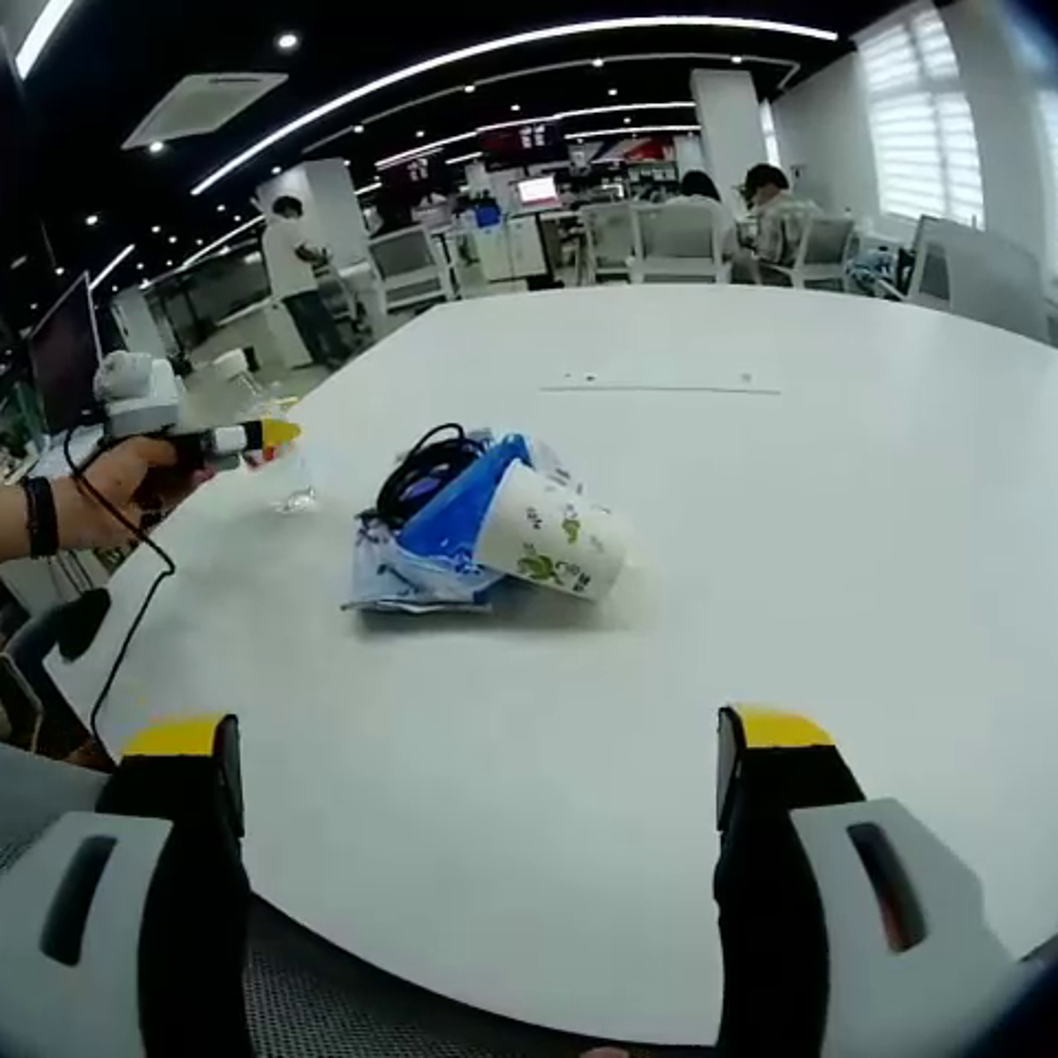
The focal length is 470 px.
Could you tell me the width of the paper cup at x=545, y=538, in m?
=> 0.056m.
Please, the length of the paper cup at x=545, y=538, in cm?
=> 8.2cm.
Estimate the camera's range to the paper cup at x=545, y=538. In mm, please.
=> 254mm.
